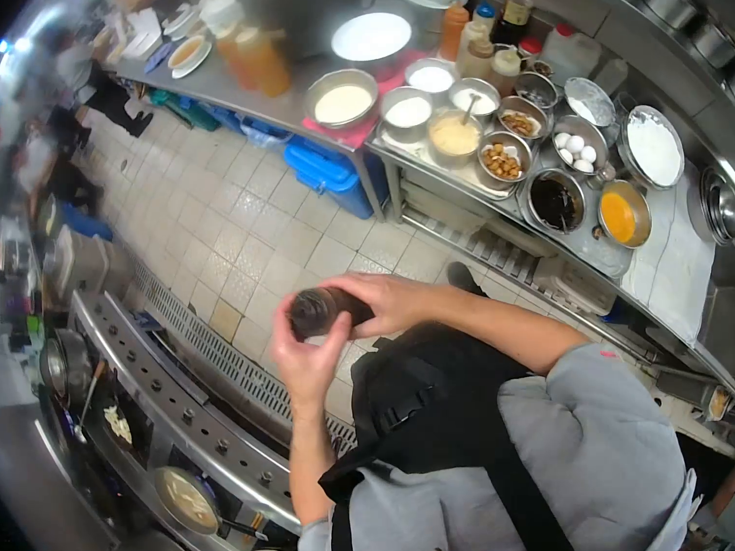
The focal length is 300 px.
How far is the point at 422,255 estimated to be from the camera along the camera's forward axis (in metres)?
1.561

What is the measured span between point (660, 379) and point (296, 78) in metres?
2.560

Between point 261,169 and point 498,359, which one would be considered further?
point 261,169

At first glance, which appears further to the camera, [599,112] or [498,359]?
[599,112]

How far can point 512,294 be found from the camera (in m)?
1.494

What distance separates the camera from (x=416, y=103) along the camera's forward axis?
607mm

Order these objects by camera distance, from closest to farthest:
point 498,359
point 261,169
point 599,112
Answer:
point 498,359
point 599,112
point 261,169

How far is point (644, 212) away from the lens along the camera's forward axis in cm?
52.1

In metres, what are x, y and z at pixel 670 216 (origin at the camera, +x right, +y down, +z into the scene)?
(0.901, -0.178, 0.536)

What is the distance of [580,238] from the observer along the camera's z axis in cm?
58.4

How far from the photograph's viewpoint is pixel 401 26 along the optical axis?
554 mm

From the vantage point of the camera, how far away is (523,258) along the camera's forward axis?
131.1 centimetres

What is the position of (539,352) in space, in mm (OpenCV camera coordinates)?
(221, 103, 333)

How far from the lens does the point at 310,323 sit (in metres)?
0.361

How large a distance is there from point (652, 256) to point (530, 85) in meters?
0.600

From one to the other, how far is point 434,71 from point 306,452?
0.874m

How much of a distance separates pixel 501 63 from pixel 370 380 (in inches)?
26.86

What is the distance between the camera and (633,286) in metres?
0.552

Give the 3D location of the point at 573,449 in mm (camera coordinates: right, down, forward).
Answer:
(137, 123, 144)

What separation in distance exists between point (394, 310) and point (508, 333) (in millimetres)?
154

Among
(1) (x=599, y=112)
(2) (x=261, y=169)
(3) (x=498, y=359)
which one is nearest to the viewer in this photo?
(3) (x=498, y=359)

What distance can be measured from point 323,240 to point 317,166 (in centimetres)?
65.7
